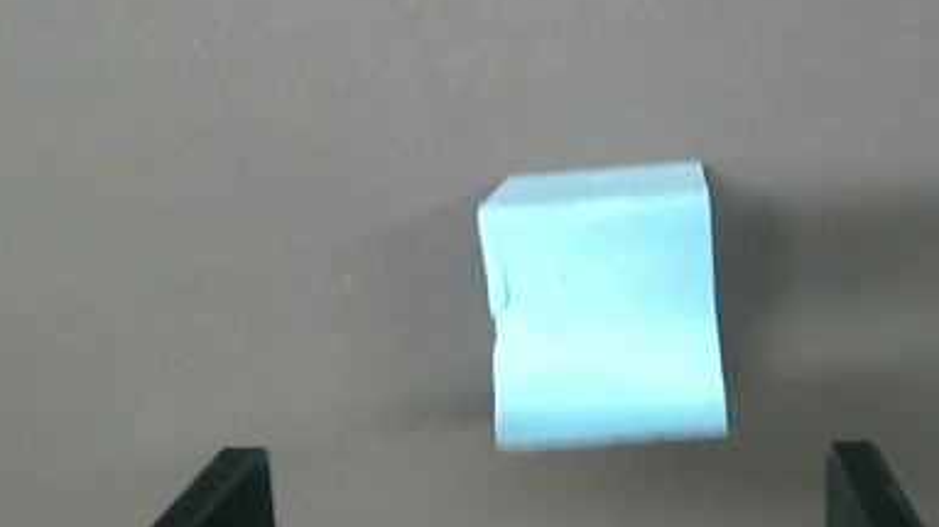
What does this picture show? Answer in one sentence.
A light blue block sits on a plain grey surface, with the dark tips of an open gripper at the bottom of the view.
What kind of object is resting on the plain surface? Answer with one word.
Block
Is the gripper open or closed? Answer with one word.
Open
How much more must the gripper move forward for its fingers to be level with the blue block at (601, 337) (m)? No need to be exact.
Approx. 0.06 m
